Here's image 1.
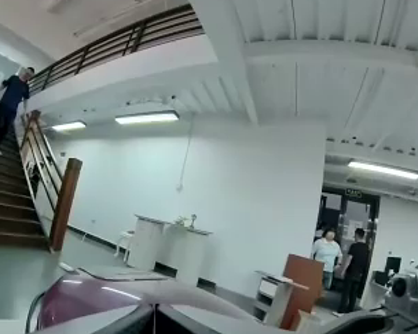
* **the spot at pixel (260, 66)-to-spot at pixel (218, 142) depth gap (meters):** 0.95
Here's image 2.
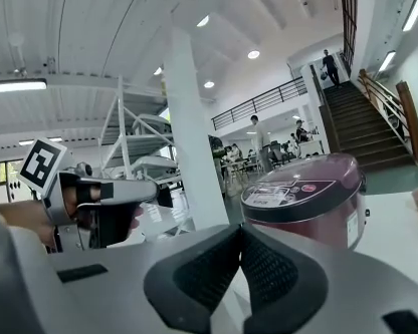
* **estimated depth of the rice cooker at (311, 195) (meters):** 0.20
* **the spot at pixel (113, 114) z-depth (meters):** 1.62
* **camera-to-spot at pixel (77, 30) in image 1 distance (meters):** 5.72
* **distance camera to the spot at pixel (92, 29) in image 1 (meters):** 5.59
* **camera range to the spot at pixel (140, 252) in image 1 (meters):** 2.51
